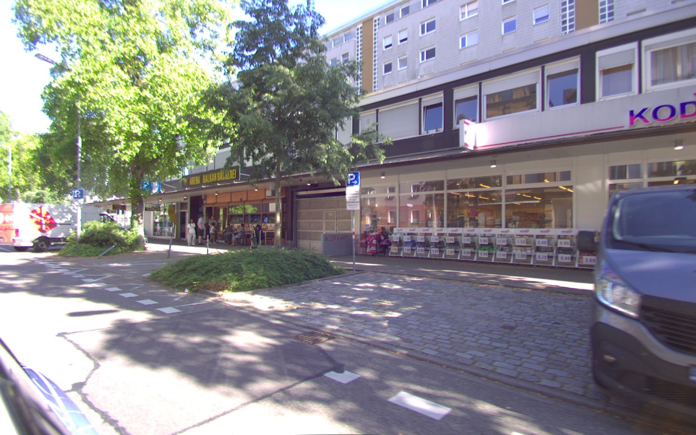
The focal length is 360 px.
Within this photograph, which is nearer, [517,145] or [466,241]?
[517,145]

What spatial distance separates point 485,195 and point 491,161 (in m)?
13.8

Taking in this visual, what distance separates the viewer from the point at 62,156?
19817 mm

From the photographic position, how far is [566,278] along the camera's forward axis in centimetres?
917

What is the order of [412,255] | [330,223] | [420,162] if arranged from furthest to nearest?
[330,223]
[412,255]
[420,162]

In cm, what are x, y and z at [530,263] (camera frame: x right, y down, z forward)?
(627, 152, 1204)

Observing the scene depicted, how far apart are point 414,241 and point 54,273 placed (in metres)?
12.3

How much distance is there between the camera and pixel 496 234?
1291 centimetres

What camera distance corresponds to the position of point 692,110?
8.06 meters

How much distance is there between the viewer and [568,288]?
7.74 metres

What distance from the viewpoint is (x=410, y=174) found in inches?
597

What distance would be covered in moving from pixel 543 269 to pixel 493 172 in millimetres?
3743

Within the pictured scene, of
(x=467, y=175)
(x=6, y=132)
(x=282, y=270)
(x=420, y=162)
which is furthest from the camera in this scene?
(x=6, y=132)

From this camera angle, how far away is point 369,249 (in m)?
15.7

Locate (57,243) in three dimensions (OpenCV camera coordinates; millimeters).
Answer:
(-15930, 1455, 20195)

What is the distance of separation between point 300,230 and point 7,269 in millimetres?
12145

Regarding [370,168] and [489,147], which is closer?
[489,147]

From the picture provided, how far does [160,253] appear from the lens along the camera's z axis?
17.8 m

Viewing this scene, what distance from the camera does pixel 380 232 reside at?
52.4 ft

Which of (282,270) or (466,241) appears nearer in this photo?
(282,270)

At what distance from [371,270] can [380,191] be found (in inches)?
316

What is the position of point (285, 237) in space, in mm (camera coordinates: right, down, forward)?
(-3246, 1193, 20556)

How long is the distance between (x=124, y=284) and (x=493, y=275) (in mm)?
9536
